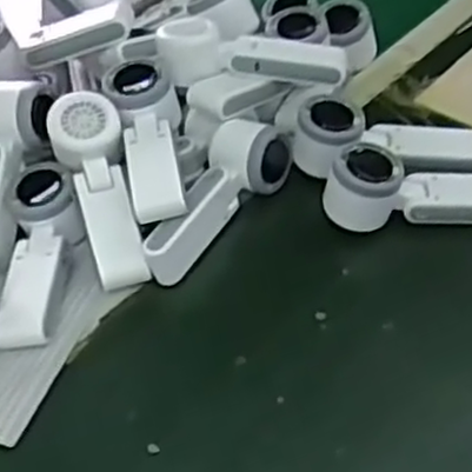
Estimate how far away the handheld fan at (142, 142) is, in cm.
71.6
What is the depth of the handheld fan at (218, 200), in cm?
70.8
